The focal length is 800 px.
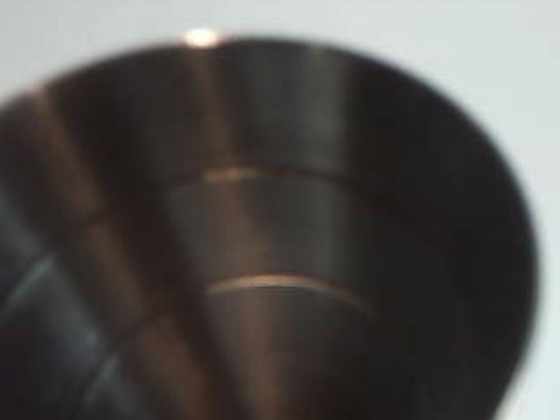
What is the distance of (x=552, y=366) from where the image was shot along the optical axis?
17.6 cm

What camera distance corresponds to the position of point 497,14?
0.268m

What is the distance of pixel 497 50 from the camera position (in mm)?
256

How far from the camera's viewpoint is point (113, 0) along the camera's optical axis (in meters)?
0.305

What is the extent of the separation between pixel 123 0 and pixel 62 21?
0.023m

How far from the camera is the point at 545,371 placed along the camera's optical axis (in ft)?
0.575

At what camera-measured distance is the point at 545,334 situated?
18.2 centimetres

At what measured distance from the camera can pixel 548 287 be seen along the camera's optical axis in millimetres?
190

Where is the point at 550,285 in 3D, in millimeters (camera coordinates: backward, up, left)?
(-190, -19, -66)

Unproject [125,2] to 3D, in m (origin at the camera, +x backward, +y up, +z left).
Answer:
(-0.303, 0.076, 0.056)

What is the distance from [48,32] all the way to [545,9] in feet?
0.574

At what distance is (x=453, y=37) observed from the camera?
0.863 feet
